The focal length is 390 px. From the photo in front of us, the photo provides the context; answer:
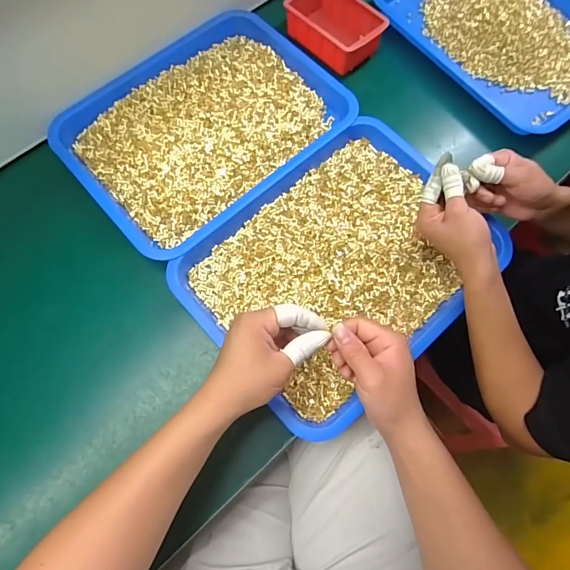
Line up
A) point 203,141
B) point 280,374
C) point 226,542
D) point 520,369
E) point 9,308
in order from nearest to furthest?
point 280,374 → point 520,369 → point 226,542 → point 203,141 → point 9,308

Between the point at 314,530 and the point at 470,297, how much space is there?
0.34m

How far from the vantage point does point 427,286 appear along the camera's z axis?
1.684 feet

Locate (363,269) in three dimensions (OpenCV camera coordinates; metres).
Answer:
(0.105, -0.020, 0.512)

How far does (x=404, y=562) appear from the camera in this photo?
0.46m

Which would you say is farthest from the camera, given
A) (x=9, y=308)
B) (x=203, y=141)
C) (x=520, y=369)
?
(x=9, y=308)

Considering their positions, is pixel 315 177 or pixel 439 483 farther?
pixel 315 177

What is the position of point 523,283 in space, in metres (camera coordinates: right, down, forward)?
(0.378, -0.003, 0.611)

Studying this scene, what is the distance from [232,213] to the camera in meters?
0.53

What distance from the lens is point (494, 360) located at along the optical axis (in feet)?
1.42

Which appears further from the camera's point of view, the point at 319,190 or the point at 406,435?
the point at 319,190

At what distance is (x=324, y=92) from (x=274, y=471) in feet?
1.88

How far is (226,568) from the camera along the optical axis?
1.518 feet

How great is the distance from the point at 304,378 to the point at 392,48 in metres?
0.63

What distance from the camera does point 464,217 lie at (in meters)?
0.41

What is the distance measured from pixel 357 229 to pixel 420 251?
90 mm

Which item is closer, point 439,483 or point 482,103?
point 439,483

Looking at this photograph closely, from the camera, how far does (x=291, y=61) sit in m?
0.62

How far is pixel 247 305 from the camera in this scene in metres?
0.50

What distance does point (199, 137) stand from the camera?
571 mm

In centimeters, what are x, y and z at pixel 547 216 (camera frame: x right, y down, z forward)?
(33.0, -8.6, 48.8)

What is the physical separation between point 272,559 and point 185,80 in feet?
2.23

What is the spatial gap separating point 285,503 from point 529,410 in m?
0.33
